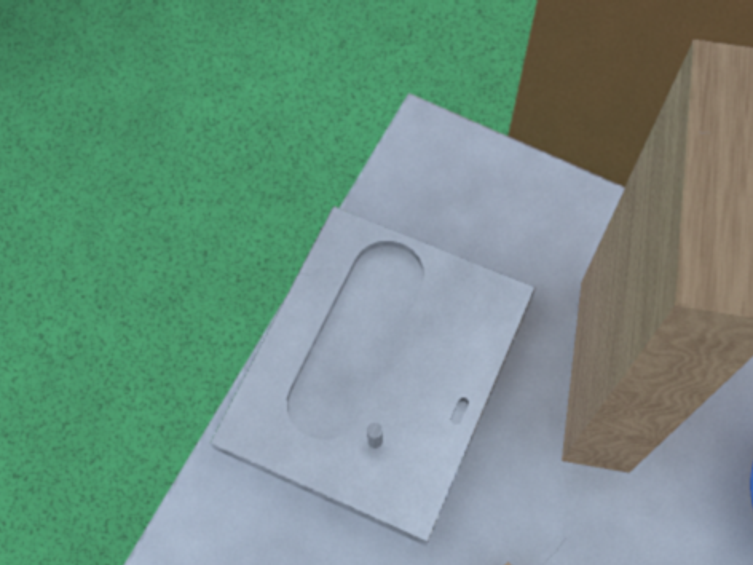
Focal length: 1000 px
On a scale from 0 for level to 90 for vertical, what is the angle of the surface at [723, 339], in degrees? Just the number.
90
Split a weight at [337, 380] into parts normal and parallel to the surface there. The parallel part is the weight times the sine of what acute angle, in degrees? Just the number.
0
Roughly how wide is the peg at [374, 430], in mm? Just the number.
7
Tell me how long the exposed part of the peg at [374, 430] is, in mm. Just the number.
20
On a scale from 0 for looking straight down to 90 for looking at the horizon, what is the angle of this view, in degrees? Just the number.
23
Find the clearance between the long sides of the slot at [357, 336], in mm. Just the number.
36
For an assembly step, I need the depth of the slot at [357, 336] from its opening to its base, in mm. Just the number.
6
